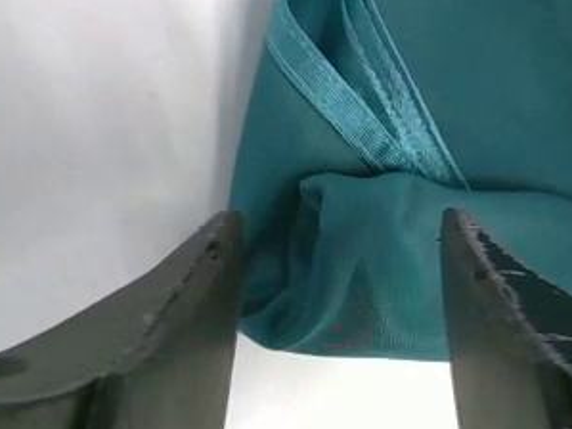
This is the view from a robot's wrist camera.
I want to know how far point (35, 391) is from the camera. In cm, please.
6.6 cm
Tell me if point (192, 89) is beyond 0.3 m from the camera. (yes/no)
no
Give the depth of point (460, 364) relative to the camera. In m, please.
0.131 m
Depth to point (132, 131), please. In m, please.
0.161 m
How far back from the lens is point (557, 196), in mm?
201 mm
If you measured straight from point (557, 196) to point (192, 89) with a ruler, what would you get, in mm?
104 mm
